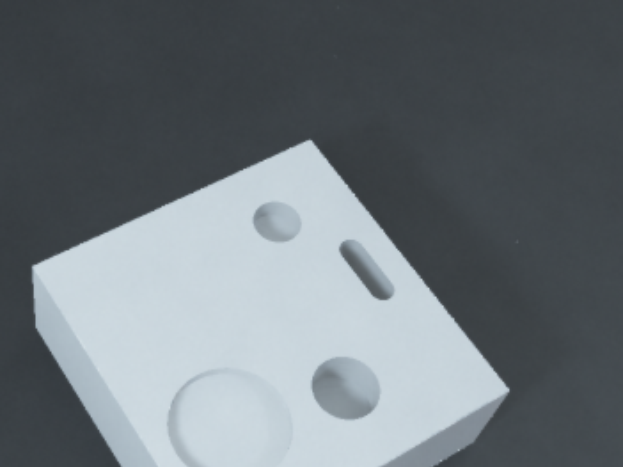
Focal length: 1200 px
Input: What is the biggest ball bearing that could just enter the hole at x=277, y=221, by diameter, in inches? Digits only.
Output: 0.7
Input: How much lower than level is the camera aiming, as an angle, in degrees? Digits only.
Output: 55
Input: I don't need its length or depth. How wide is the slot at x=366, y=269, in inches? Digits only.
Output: 0.4
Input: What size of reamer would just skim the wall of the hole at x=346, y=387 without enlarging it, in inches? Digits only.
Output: 0.9
